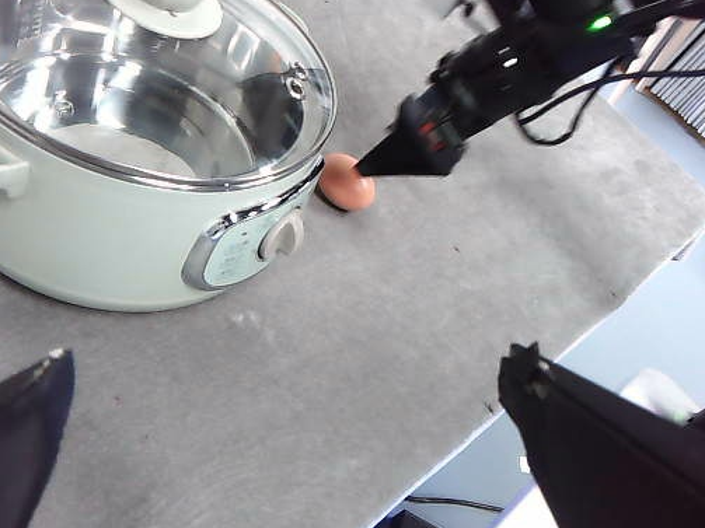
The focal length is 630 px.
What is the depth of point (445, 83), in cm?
46.5
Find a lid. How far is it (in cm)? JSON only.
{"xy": [142, 18], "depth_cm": 34.3}
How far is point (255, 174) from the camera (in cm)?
35.2
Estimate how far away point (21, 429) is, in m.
0.108
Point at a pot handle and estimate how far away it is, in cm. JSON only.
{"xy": [7, 177], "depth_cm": 31.5}
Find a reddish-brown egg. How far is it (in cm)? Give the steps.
Location: (351, 191)
Opposite edges: (327, 197), (358, 171)
Span in pixels = √((358 - 327)² + (197 - 171)²) = 40 px
Physical span ≈ 3.5 cm
Distance = focal length · physical span / span in pixels = 630 · 3.5 / 40 = 55.1 cm
